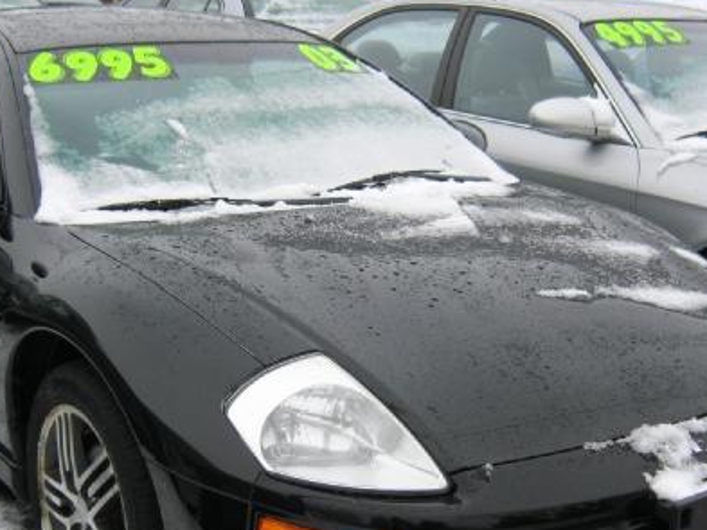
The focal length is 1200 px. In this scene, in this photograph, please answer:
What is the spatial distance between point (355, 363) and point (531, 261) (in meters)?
0.73

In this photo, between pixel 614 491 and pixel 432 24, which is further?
pixel 432 24

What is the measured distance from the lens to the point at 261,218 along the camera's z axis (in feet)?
9.99

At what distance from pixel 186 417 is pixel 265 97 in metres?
1.45

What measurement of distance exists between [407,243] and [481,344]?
52cm

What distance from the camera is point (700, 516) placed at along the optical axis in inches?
91.9

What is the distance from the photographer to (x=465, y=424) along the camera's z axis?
7.58 feet

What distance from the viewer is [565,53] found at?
5.13 meters

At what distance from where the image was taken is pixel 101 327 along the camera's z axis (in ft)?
8.44

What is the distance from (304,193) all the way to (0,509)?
1244mm

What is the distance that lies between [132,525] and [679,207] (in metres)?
2.76

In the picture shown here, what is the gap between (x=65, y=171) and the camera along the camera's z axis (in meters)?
3.08

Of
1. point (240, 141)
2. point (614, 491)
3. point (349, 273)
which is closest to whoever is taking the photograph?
point (614, 491)

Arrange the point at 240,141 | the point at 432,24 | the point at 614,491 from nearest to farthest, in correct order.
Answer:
the point at 614,491 < the point at 240,141 < the point at 432,24

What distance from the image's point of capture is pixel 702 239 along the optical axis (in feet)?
14.5

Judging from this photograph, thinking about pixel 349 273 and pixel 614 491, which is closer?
pixel 614 491

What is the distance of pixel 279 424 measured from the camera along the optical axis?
7.48ft

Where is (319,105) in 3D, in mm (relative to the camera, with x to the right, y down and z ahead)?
(-103, -481, 3632)

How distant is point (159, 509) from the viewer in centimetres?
241

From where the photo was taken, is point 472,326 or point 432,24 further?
point 432,24

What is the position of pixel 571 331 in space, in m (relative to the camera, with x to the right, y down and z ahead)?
(0.48, 0.15, 2.63)

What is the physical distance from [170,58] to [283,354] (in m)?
1.46

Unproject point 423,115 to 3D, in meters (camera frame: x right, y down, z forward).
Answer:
(0.23, -0.48, 3.91)
